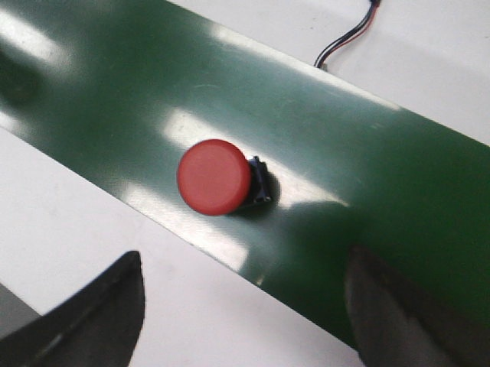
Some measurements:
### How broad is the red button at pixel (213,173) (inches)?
1.4 in.

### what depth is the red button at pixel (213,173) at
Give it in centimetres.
17.7 cm.

